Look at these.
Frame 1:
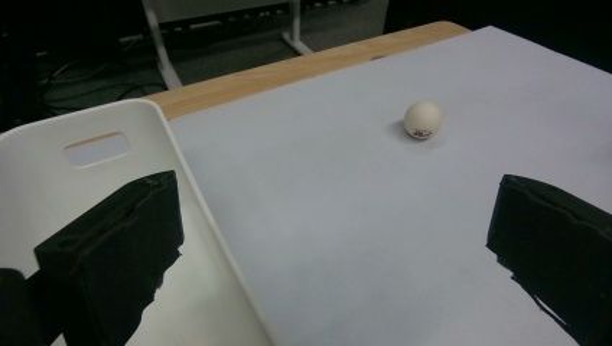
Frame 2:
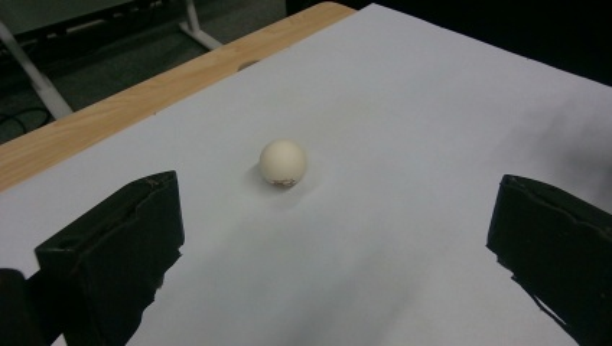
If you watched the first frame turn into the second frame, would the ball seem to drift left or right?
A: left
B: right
A
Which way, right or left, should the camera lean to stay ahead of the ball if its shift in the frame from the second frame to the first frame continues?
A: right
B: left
A
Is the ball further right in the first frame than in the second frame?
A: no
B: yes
B
